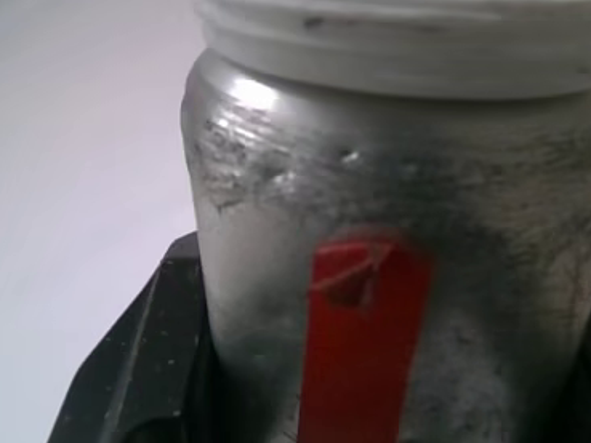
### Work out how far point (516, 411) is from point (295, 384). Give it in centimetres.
2.2 cm

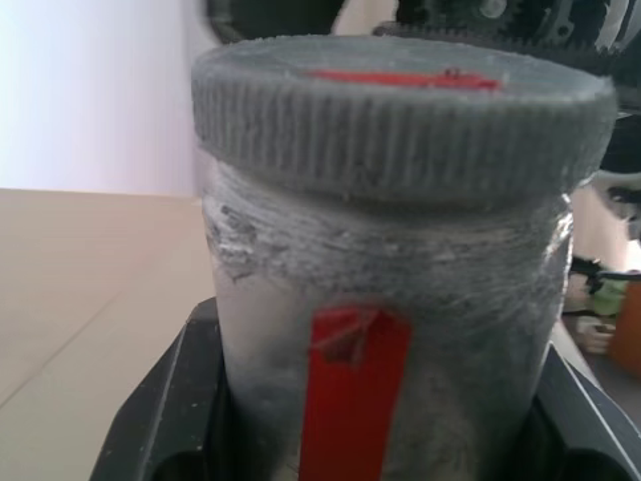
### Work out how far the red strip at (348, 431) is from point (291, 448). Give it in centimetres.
0.9 cm

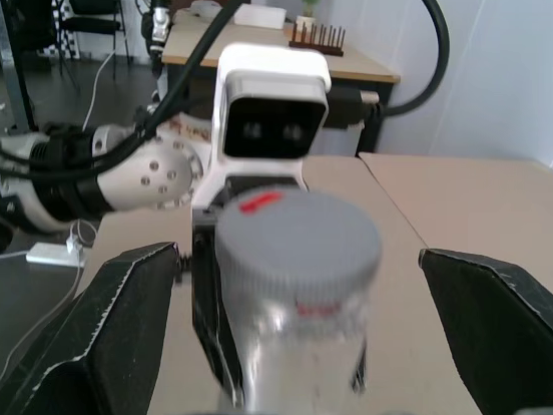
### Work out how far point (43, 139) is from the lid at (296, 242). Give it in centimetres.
21.2 cm

